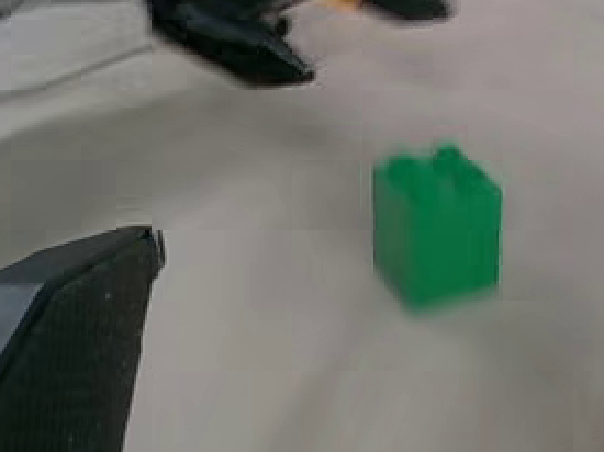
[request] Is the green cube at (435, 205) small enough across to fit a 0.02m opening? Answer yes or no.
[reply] no
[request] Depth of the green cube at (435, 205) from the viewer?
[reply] About 258mm.
